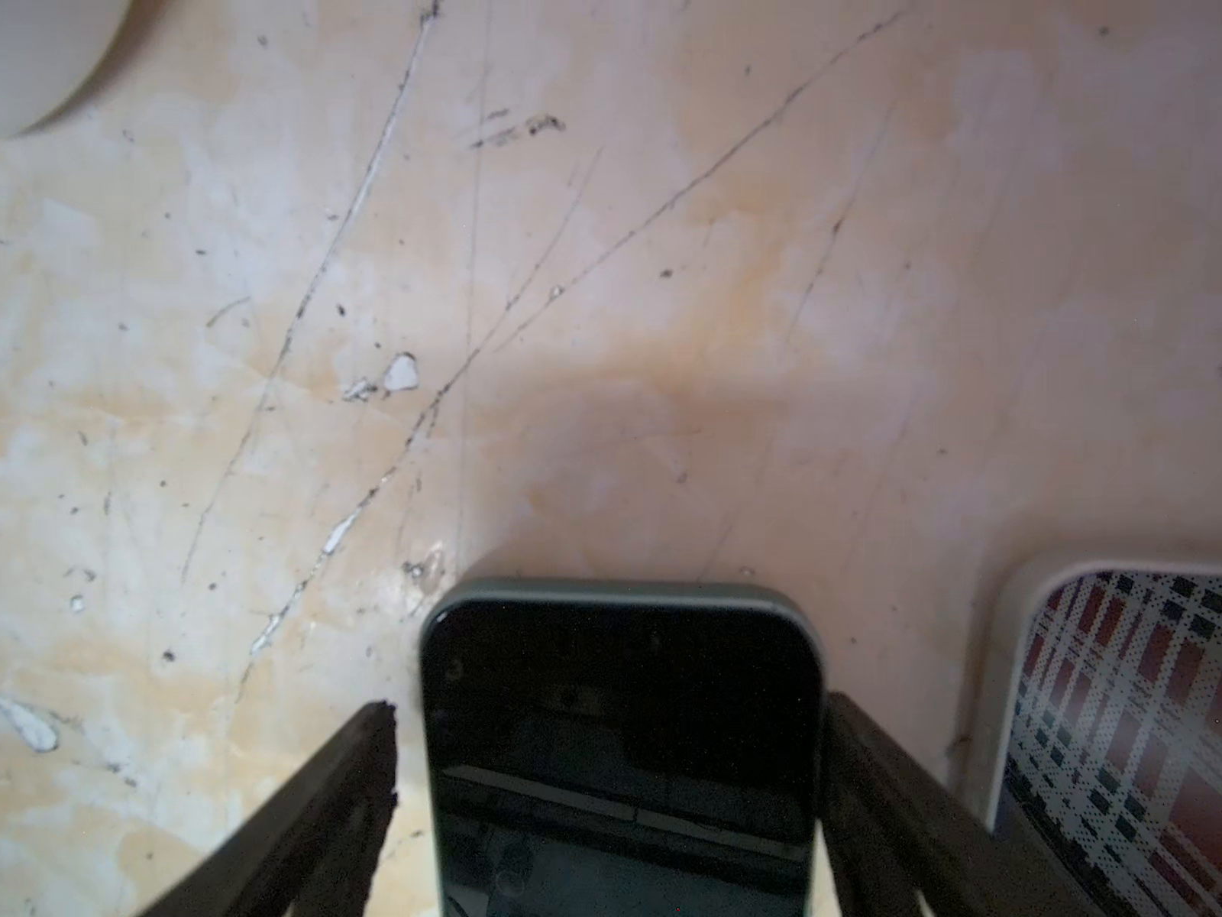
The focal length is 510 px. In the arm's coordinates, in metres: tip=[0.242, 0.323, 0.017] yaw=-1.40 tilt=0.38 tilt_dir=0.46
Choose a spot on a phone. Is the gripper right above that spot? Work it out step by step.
Phone: at (623, 795)
Going straight down, the gripper lands at: (602, 744)
Error right in the picture ≈ 0.005 m
Error up in the picture ≈ -0.009 m
Picture right, in the arm's axes = (cos(yaw), sin(yaw)) = (cos(-1.40), sin(-1.40)) = (0.170, -0.985)
Picture up, in the arm's axes = (-sin(yaw), cos(yaw)) = (0.985, 0.170)
Move = error right · picture right + error up · picture up = 0.005 · (0.170, -0.985) + (-0.009) · (0.985, 0.170) = (-0.008, -0.006) m
Target = tip + move = (0.242, 0.323) + (-0.008, -0.006) = (0.234, 0.317) m
Length of the move = √((-0.008)² + (-0.006)²) = 0.010 m
Lined up (within 0.02 m)? 0.010 < 0.02, so yes
